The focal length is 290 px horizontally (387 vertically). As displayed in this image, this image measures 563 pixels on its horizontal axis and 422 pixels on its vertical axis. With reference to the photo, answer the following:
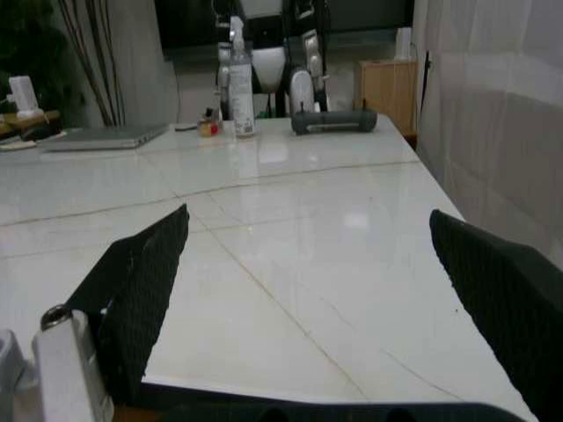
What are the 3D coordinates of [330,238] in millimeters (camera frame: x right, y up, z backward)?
(64, -24, -349)

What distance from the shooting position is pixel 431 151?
5.875ft

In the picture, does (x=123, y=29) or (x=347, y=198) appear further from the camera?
(x=123, y=29)

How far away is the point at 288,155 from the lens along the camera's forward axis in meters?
0.607

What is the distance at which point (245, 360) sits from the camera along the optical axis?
227 mm

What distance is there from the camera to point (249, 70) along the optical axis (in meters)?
0.705

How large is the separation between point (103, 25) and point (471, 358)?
3011 mm

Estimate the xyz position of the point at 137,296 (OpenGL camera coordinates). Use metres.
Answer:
(-0.039, -0.018, -0.080)

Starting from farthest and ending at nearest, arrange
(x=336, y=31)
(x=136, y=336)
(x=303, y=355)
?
(x=336, y=31)
(x=303, y=355)
(x=136, y=336)

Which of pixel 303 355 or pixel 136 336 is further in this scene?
pixel 303 355

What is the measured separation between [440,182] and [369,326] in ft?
5.547

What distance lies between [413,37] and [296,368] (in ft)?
7.331

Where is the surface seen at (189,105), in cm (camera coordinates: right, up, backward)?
(-79.6, 72.6, -256.5)

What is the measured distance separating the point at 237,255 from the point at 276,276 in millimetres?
59

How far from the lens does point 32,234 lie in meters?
0.421

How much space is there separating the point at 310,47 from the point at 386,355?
3.170ft

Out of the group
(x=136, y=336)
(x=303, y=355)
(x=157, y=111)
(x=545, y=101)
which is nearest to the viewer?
(x=136, y=336)

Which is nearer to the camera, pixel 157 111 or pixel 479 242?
pixel 479 242

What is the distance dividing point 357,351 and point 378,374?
2.1 centimetres

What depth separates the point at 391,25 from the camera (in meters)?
2.038

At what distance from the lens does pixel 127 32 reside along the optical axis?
8.052 ft

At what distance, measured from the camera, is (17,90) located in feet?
4.999

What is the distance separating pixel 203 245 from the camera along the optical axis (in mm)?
360
